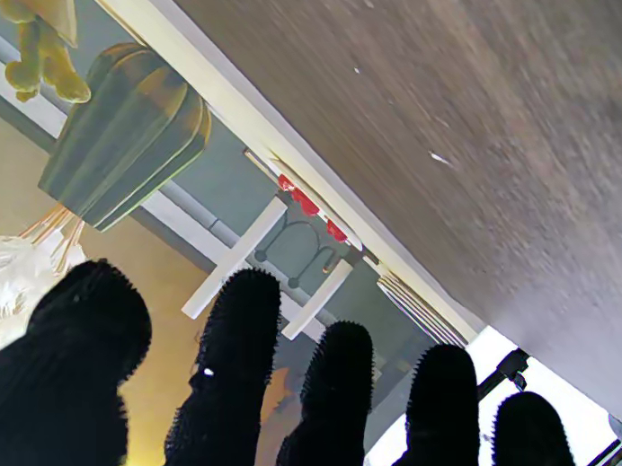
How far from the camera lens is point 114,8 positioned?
44.8cm

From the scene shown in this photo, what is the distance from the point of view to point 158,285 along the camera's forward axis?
1.742 feet

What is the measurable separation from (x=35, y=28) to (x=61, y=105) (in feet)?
0.215

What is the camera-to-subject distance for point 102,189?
48.7 centimetres

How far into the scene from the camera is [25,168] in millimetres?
457

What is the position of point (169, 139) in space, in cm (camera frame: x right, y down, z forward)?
(-14.3, -9.2, 49.6)

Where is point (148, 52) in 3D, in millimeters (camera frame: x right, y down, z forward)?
(-152, -167, 466)

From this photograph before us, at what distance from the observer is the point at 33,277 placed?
0.486 m

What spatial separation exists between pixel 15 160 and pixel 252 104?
230mm

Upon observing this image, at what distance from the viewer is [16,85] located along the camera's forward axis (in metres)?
0.439

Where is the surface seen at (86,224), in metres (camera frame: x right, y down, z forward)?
(-0.229, -0.009, 0.490)

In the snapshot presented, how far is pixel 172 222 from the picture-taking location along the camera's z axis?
52.0cm

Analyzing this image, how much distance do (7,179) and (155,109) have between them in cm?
15.4

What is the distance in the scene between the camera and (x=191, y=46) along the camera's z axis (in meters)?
0.469

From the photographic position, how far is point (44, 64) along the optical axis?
442 millimetres
